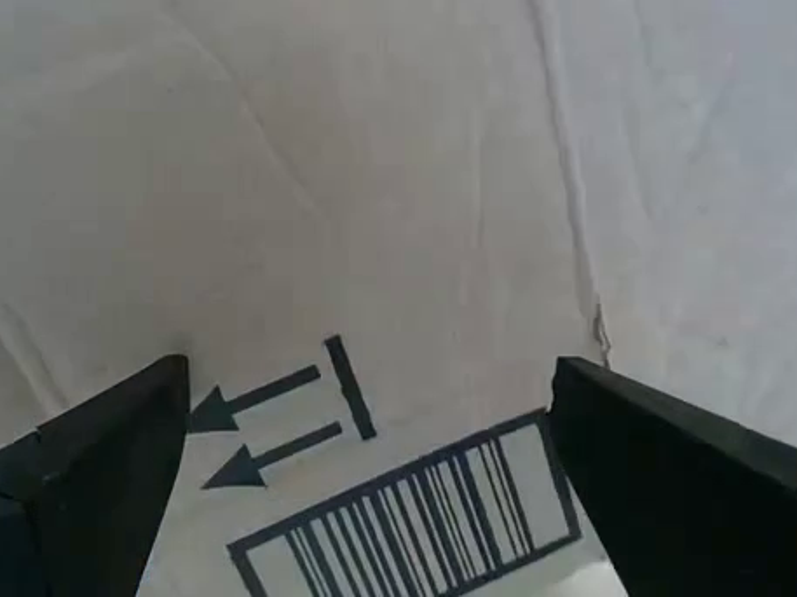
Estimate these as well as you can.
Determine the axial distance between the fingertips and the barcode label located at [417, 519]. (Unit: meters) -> 0.022 m
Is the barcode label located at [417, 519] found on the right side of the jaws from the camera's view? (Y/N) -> Y
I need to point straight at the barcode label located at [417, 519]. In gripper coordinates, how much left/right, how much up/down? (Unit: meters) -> 0.016 m right, 0.054 m down
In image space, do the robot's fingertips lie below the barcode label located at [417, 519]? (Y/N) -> N
